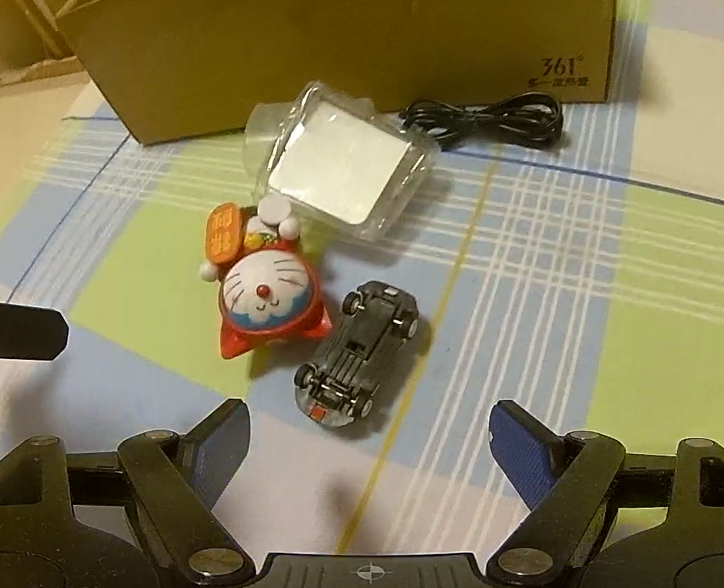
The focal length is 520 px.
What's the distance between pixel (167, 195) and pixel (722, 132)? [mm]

around 358mm

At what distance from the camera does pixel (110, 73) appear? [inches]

around 11.9in

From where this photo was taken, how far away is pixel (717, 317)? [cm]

around 20.3cm

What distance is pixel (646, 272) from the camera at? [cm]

around 22.4cm

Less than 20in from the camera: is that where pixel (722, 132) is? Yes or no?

yes

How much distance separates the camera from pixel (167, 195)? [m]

around 0.330m

